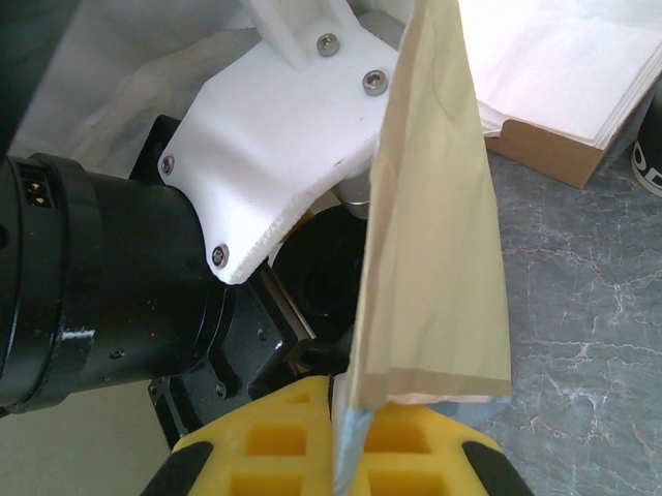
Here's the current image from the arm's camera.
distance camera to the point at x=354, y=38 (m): 0.100
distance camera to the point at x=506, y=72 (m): 0.281
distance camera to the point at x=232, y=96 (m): 0.113
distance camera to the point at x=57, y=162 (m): 0.091
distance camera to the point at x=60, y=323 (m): 0.080
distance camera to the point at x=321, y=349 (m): 0.118
